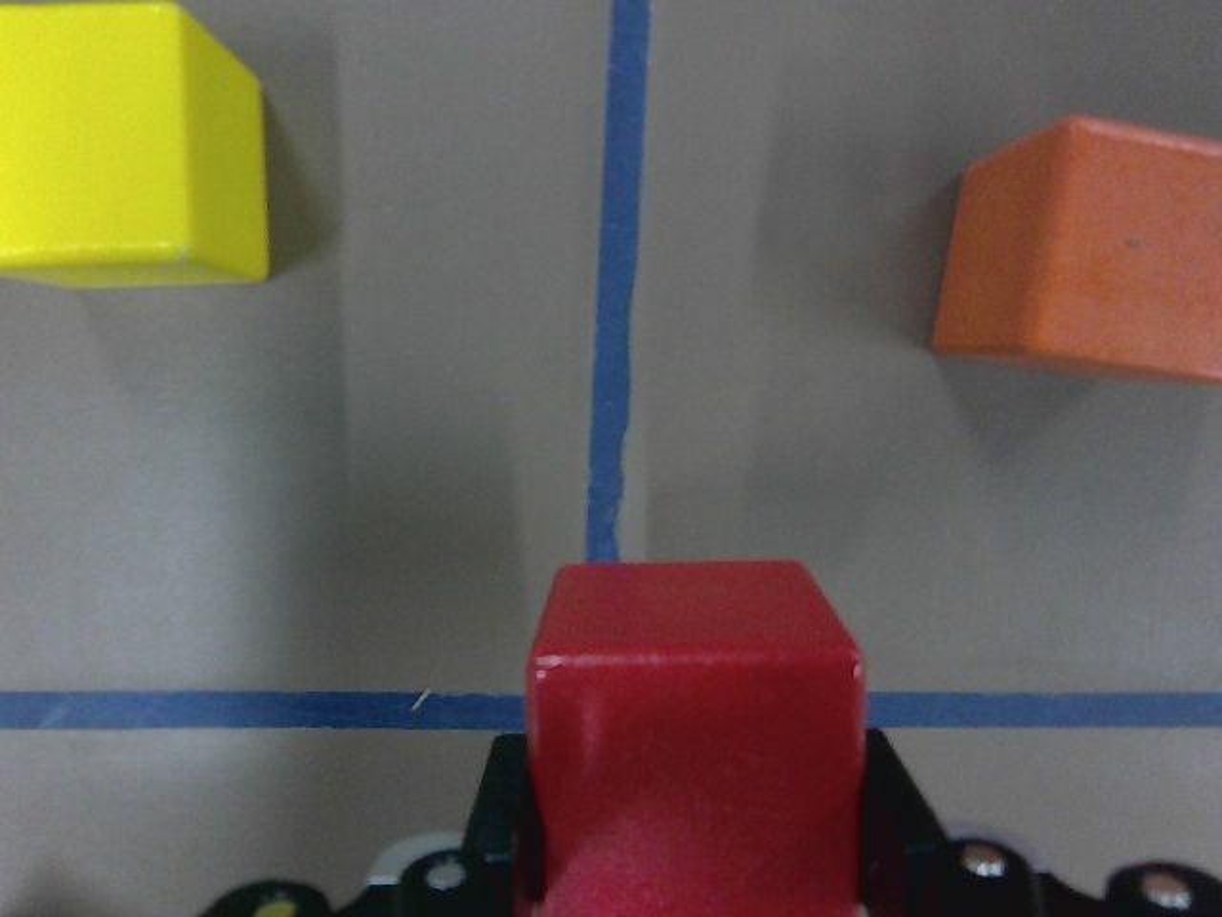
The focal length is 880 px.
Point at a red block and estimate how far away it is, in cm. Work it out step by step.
Pixel: (697, 688)
Edge pixels: (529, 739), (863, 739)
Size in the image = 863 - 529 = 334 px
Real size: about 5.0 cm
Distance = focal length * real size / size in the image = 880 * 5.0 / 334 = 13.2 cm
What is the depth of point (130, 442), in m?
0.210
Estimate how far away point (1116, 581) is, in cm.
22.8
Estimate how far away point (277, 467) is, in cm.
21.2
